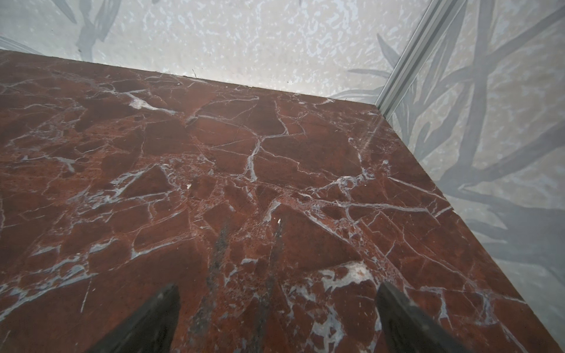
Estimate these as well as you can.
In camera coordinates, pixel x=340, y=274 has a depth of 0.18 metres.
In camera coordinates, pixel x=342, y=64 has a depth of 0.41 metres.
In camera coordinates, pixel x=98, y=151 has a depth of 0.22 metres.
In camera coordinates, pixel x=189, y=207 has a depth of 0.20 metres.
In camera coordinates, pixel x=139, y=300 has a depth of 0.14 metres.
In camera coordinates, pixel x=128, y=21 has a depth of 0.33 metres.
